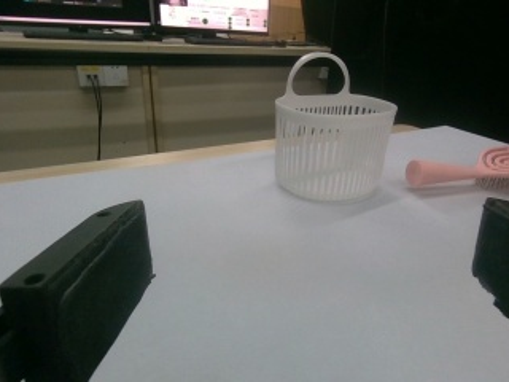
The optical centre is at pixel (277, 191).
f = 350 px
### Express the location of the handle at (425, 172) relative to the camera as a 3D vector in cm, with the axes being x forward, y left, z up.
[38.4, -16.5, 2.1]

